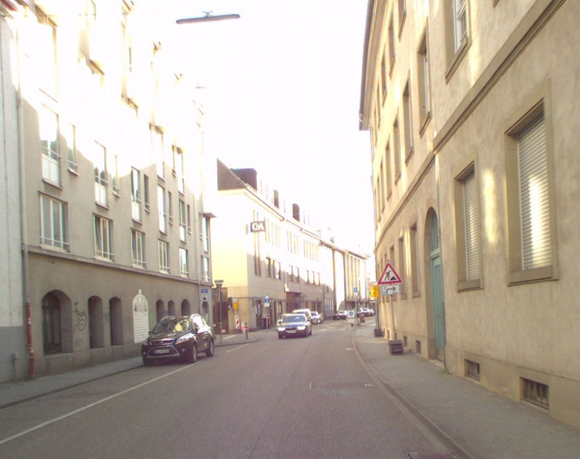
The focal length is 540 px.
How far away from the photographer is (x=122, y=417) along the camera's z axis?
323 inches

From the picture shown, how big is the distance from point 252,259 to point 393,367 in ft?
118

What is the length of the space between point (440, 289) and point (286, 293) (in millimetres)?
48918

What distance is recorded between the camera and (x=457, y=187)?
11.1m

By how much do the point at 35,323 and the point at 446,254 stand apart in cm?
1093

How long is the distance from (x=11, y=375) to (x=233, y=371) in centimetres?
554

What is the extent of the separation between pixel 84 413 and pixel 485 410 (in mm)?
6476

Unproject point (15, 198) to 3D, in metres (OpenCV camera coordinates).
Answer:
(-7.12, -0.73, 14.42)

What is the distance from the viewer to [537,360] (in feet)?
23.2

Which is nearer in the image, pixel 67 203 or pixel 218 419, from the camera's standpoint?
pixel 218 419

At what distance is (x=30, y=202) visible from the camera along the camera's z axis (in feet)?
49.6

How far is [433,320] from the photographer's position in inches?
580

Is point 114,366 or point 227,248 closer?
point 114,366

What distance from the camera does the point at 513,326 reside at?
7920mm

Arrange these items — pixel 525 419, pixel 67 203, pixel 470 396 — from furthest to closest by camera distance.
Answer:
pixel 67 203
pixel 470 396
pixel 525 419

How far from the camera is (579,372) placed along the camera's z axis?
19.5 ft

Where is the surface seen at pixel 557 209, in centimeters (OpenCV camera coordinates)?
(321, -21, 659)

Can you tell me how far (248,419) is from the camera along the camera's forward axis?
7537mm

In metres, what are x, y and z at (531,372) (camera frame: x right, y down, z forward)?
(3.31, 1.94, 7.18)

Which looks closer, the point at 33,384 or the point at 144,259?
the point at 33,384

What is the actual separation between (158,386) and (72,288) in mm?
6260

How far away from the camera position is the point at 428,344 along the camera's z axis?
48.1 ft

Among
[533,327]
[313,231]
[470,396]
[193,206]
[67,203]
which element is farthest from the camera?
[313,231]
